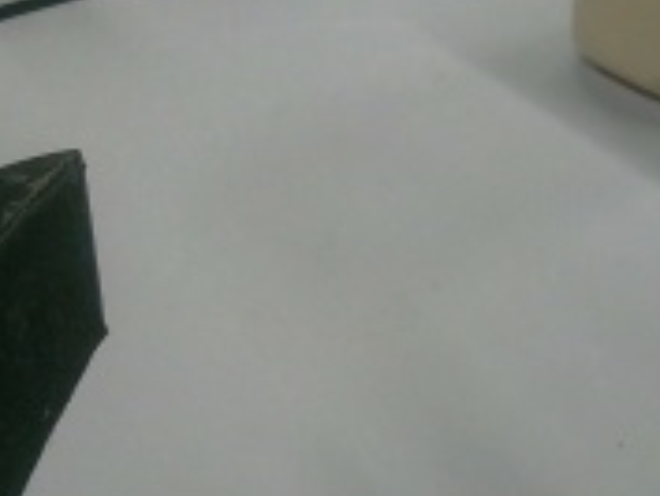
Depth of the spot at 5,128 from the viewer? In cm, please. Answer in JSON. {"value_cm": 32.4}
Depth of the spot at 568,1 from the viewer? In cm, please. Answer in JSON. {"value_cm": 33.7}
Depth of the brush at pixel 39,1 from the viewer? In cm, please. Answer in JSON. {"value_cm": 39.0}
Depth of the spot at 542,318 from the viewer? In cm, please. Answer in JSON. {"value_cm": 22.3}
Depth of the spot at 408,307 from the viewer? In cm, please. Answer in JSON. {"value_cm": 23.2}
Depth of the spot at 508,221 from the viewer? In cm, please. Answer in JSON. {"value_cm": 25.0}
